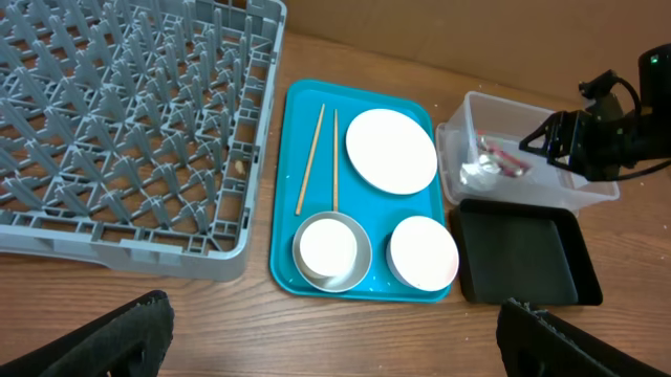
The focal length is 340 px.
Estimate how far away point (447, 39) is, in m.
0.754
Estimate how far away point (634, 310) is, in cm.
67.1
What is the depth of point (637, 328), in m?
0.654
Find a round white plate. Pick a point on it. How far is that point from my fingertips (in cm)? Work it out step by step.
Where the fingertips would meet: pixel (333, 309), depth ≈ 9.5 cm
Round white plate: pixel (390, 146), depth ≈ 66.9 cm
Forward = object depth - fingertip depth = 66.9 - 9.5 = 57.4 cm
Right of the fingertips ≈ 10.6 cm
Down from the fingertips ≈ -11.8 cm
Straight-line distance = √(forward² + right² + down²) = √(57.4² + 10.6² + (-11.8)²) = 59.6 cm
